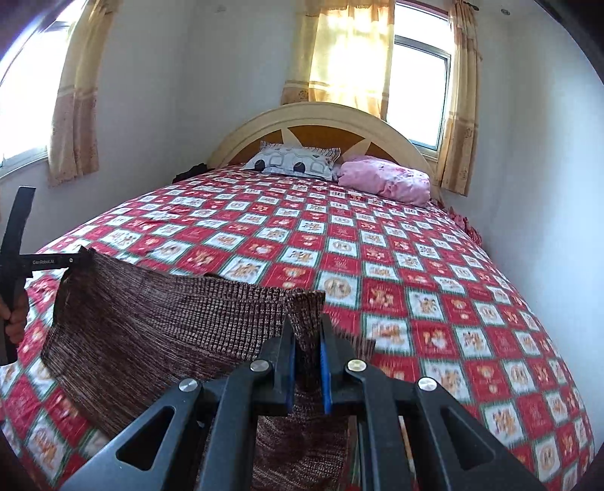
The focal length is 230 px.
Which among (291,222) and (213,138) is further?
(213,138)

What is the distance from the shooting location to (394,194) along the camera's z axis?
114.1cm

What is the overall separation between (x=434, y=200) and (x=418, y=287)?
128.6 cm

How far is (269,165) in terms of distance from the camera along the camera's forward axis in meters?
1.350

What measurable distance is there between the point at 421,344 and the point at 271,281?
0.912ft

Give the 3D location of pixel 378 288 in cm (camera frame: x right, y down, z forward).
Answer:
(14.3, 5.6, 43.4)

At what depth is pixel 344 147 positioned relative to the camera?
145.9 cm

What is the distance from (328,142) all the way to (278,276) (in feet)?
4.458

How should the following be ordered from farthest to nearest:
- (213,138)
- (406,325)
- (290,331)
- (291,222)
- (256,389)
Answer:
(213,138)
(291,222)
(406,325)
(290,331)
(256,389)

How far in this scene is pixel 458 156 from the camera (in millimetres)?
1251

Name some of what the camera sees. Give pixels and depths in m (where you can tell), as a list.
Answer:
- patterned grey pillow (295, 162): 1.322 m
- pink pillow (385, 181): 1.154 m
- garment (170, 321)
- arched headboard (321, 117): 1.392 m

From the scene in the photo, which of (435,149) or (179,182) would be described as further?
(435,149)

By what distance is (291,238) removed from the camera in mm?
582

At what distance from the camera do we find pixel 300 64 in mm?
1226

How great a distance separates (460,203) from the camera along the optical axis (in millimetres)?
1448

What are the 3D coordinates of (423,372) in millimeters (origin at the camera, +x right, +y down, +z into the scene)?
(165, 156, 261)

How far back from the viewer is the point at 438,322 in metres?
0.360

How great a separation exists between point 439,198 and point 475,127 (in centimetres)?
64.0
